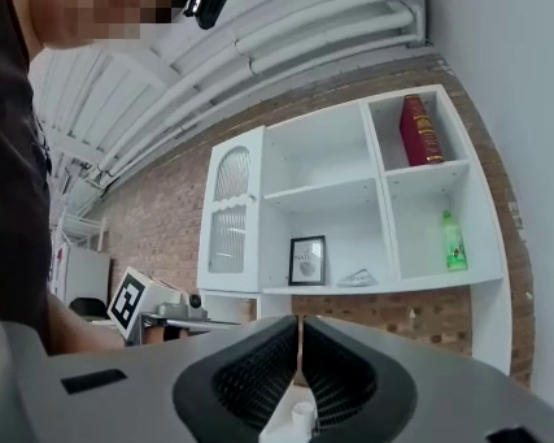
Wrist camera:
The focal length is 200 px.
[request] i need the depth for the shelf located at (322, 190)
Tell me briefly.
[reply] Relative to the camera, the shelf located at (322, 190) sits at a depth of 62.4 cm.
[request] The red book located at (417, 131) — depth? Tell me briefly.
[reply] The distance between the lens and the red book located at (417, 131) is 48.0 cm.
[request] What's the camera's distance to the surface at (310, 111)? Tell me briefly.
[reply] The camera is separated from the surface at (310, 111) by 111.0 cm.
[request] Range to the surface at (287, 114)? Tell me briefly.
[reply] The depth of the surface at (287, 114) is 120.1 cm.
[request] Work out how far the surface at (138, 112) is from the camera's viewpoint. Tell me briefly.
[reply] The surface at (138, 112) has a depth from the camera of 178.3 cm.
